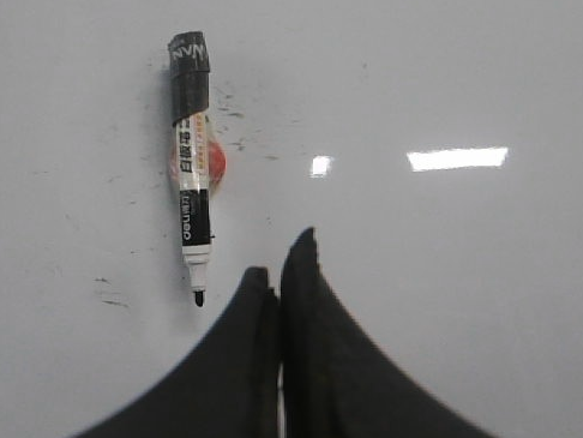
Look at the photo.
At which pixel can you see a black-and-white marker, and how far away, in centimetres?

x=190, y=169, 29.2 centimetres

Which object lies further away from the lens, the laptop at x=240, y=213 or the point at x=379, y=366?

Not in this picture

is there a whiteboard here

Yes

